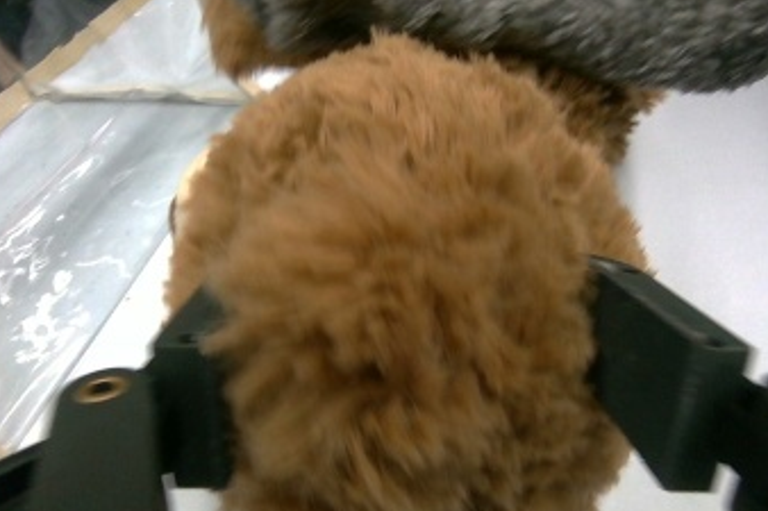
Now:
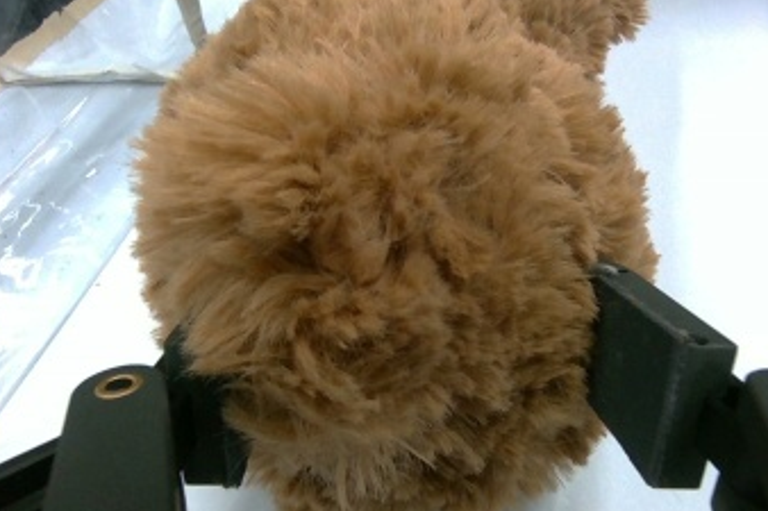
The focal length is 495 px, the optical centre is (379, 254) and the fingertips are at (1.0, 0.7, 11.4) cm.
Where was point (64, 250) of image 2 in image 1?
[95, 264]
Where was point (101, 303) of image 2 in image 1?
[131, 315]
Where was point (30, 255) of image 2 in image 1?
[63, 267]
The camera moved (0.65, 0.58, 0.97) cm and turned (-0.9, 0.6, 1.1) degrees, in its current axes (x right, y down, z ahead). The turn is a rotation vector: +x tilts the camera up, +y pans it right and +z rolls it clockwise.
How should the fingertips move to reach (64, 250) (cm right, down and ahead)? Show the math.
Same point in image 1: (95, 264)
Lens distortion: small
Without the rotation = (95, 264) rotated by (0.9, -0.6, -1.1) degrees = (88, 262)
Parallax in x = 88 − 64 = 24 px
Pixels from centre = 88 − 379 = -291 px
Depth = (focal length × move right − pixels from centre × move ahead) / parallax = (495 × 0.65 − (-291) × 0.97) / 24 = (321.75 − (-282.27)) / 24 = 604.02 / 24 = 25.2 cm
Right of the camera ≈ -16.2 cm
Down from the camera ≈ -0.2 cm
Offset = (right, down, depth) − fingertips = (-16.2, -0.2, 25.2) − (1.0, 0.7, 11.4) = (-17.2, -0.9, 13.8) cm
If I closed now, would that point be between the fingertips? no
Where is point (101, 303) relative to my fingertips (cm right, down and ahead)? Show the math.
Same point in image 1: (131, 315)
Lens distortion: small
Without the rotation = (131, 315) rotated by (0.9, -0.6, -1.1) degrees = (126, 312)
Parallax in x = 126 − 101 = 25 px
Pixels from centre = 126 − 379 = -253 px
Depth = (focal length × move right − pixels from centre × move ahead) / parallax = (495 × 0.65 − (-253) × 0.97) / 25 = (321.75 − (-245.41)) / 25 = 567.16 / 25 = 22.7 cm
Right of the camera ≈ -12.9 cm
Down from the camera ≈ 2.2 cm
Offset = (right, down, depth) − fingertips = (-12.9, 2.2, 22.7) − (1.0, 0.7, 11.4) = (-13.9, 1.5, 11.3) cm
If I closed now, would that point be between the fingertips? no
